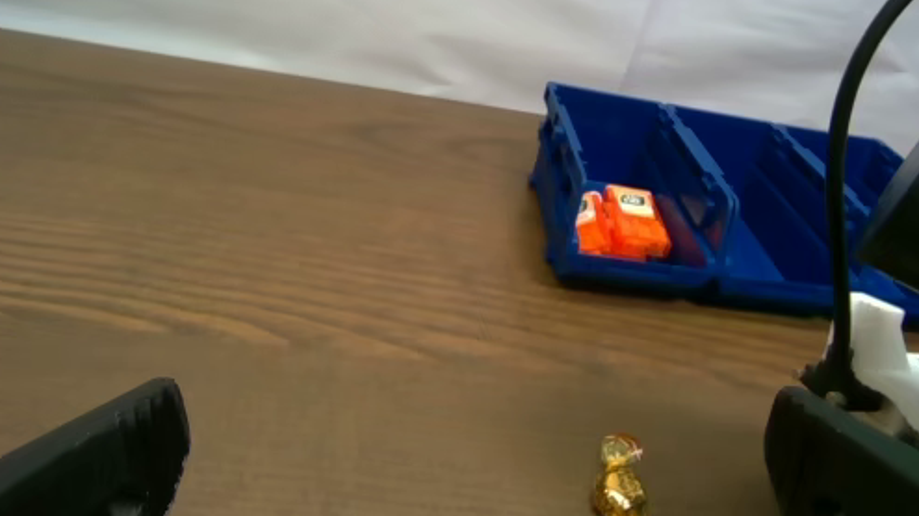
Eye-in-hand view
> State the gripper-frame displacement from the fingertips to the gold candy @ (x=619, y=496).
right by 6.1 centimeters, down by 16.0 centimeters, forward by 11.1 centimeters
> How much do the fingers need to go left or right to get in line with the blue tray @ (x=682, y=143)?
right by 13.2 centimeters
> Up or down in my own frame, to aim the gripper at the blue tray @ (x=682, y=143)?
down
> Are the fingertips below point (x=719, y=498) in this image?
no
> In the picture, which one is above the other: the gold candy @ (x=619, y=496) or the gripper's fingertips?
the gripper's fingertips
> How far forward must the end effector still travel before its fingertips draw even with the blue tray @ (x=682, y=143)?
approx. 33.5 centimeters
